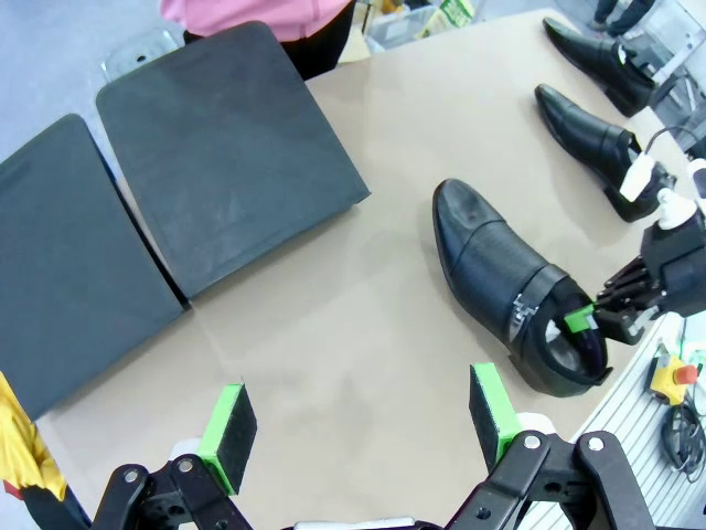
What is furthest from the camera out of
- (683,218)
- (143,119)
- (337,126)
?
(337,126)

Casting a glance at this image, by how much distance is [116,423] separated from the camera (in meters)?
0.357

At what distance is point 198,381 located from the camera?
1.270 ft

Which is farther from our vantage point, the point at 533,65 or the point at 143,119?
the point at 533,65

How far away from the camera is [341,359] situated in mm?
419

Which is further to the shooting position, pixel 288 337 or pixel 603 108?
pixel 603 108

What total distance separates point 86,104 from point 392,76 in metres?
1.619

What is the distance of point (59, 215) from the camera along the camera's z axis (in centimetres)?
31.6

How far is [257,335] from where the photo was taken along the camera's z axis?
41.2 centimetres

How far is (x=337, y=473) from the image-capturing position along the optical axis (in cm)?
38.2

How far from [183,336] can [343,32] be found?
0.623 m

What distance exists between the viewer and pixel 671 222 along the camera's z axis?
263mm

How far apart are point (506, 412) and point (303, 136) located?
0.357m

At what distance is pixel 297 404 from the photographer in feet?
1.305

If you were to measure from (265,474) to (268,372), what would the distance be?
108 mm

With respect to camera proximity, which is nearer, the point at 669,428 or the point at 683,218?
the point at 683,218

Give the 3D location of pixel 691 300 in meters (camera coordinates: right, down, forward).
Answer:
(0.290, 0.025, 0.258)

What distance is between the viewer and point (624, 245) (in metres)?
0.532

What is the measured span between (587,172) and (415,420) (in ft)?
1.543

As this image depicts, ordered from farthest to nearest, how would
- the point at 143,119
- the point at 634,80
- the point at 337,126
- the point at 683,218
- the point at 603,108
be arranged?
1. the point at 603,108
2. the point at 634,80
3. the point at 337,126
4. the point at 143,119
5. the point at 683,218

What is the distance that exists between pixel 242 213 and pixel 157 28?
190.8 cm

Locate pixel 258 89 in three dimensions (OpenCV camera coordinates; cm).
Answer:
(-10.3, -19.2, 38.6)

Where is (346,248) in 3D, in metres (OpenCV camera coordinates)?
(-0.010, -0.026, 0.456)
